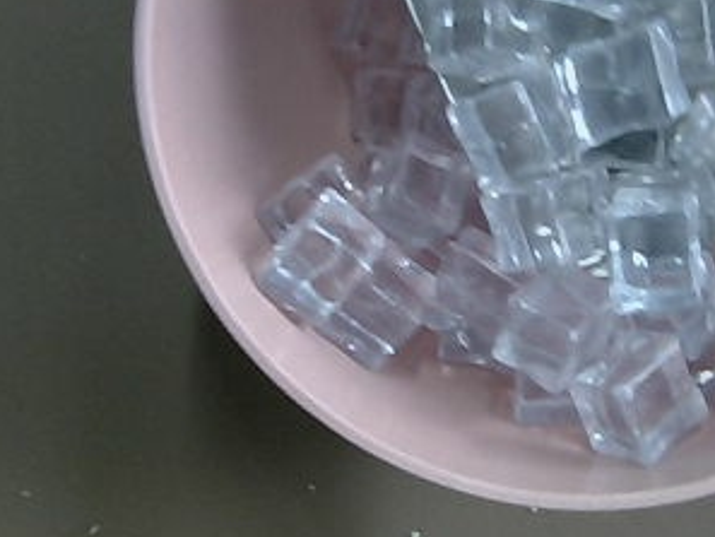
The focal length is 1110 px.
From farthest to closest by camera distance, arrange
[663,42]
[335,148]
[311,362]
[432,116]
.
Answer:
[335,148] > [432,116] > [311,362] > [663,42]

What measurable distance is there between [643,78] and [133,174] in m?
0.17

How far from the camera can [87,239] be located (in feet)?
1.17

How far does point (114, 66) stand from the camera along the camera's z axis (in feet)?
1.16

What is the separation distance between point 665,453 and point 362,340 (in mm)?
81

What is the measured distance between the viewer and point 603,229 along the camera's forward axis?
0.840 ft

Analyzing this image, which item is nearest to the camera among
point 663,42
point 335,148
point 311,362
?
point 663,42

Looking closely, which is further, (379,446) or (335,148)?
(335,148)

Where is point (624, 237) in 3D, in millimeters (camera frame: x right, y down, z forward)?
(62, -7, 254)

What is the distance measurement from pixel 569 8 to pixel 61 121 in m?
0.17

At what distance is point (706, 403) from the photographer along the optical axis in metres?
0.27

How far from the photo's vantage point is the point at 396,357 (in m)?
0.29

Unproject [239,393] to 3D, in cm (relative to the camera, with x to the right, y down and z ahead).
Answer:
(-3.6, 3.9, 35.1)

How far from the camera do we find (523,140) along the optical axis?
0.846ft

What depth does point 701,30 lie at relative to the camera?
251 millimetres

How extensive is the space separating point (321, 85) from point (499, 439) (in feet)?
0.38

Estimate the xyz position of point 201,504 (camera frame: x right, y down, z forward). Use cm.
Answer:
(-4.8, 7.3, 35.2)

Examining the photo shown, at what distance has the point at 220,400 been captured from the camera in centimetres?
35.1

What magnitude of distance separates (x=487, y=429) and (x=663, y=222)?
72 mm

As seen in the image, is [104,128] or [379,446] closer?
[379,446]

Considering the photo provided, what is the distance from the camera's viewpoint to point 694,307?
264 millimetres

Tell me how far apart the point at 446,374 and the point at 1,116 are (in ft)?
0.54

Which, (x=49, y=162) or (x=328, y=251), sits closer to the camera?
(x=328, y=251)
